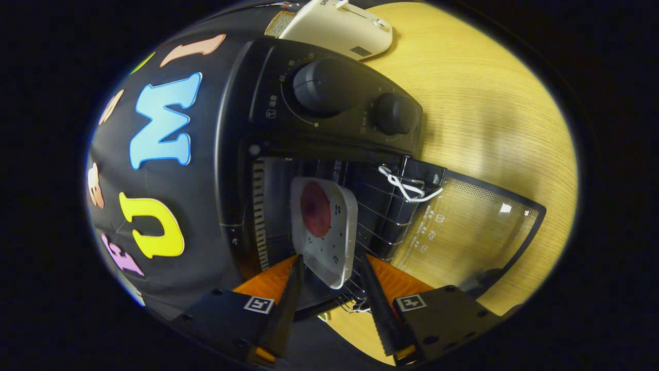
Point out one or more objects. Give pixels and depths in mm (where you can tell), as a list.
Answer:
- white square plate (329, 232)
- smaller knob (394, 113): 101 mm
- wire rack (378, 216)
- large knob (324, 85): 70 mm
- cream-coloured appliance (340, 26)
- white cord (406, 188)

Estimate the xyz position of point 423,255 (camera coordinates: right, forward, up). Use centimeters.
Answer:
(11.1, 16.8, -9.6)

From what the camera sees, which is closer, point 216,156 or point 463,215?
point 216,156

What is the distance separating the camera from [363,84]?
0.303ft

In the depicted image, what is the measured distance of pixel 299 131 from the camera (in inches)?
3.36

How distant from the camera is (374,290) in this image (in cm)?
8.5

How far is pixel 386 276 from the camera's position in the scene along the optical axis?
0.102m

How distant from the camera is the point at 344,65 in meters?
0.074

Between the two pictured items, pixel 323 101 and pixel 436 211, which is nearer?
pixel 323 101

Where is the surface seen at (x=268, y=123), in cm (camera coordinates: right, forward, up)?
(-3.4, 7.5, 3.8)

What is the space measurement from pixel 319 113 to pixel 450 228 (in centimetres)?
17.6

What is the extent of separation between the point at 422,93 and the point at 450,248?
0.221 meters

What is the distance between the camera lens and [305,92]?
7.1 centimetres

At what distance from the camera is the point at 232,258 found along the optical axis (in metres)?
0.090

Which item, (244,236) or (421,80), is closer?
(244,236)

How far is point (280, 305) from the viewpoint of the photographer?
63 millimetres

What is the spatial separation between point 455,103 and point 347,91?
14.7 centimetres
